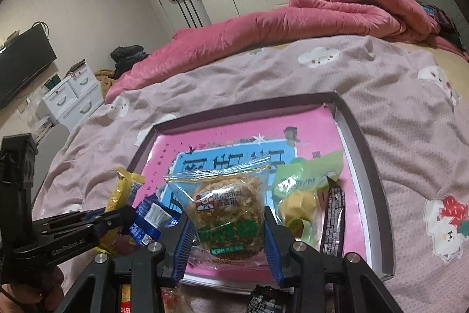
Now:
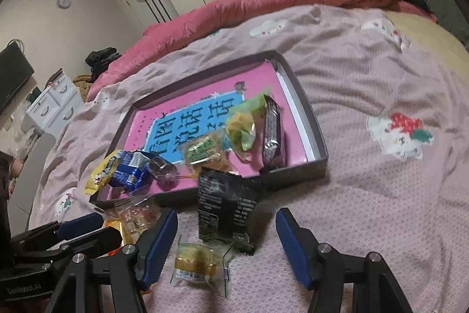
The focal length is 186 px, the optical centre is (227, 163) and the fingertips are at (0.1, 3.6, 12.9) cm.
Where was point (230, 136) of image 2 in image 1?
[285, 221]
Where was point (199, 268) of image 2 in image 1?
out of view
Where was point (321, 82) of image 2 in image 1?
[388, 151]
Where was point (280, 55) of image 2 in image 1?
[345, 104]
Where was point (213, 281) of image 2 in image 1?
out of view
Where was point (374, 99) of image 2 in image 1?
[434, 179]
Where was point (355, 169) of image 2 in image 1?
[408, 275]
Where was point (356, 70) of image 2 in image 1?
[420, 137]
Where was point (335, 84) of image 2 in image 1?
[401, 156]
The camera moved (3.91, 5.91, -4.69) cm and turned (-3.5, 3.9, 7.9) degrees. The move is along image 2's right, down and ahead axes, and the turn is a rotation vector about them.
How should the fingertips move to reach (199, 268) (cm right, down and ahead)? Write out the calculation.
Match in image 1: out of view, so can't triangulate
Depth ≈ 12.7 cm
Right of the camera ≈ -2.2 cm
Down from the camera ≈ 8.2 cm
From the fingertips = (right, down, depth) − fingertips = (-2.2, 8.2, 12.7) − (0.1, 3.6, 12.9) = (-2.3, 4.6, -0.2) cm
Between the fingers? no
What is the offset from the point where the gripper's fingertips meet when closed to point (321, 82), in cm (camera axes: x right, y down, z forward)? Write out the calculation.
Match in image 1: (388, 151)
Lens distortion: too large to triangulate
Depth ≈ 20.2 cm
Right of the camera ≈ 12.0 cm
Down from the camera ≈ -10.4 cm
From the fingertips = (right, down, depth) − fingertips = (12.0, -10.4, 20.2) − (0.1, 3.6, 12.9) = (11.9, -14.0, 7.3) cm
Between the fingers? no
